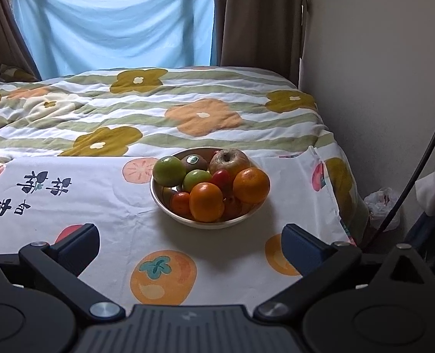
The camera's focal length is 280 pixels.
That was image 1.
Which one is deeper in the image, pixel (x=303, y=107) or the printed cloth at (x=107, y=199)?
Pixel (x=303, y=107) is the more distant one.
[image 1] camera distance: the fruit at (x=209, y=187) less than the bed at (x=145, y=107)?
Yes
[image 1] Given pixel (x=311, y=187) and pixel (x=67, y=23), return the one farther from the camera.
Pixel (x=67, y=23) is farther.
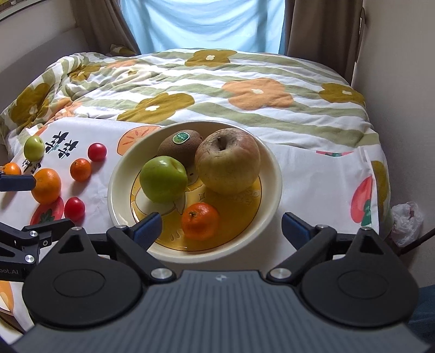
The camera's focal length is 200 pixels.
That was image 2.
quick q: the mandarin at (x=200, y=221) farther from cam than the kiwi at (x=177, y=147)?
No
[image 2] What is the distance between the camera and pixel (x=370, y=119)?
Roughly 839 mm from the viewpoint.
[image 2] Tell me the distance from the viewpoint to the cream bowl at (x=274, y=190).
The camera is 206 mm from the cream bowl at (x=274, y=190).
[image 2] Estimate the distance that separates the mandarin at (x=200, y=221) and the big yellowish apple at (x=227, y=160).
About 63 mm.
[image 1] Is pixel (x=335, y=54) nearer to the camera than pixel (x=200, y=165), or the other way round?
It looks like pixel (x=200, y=165) is nearer.
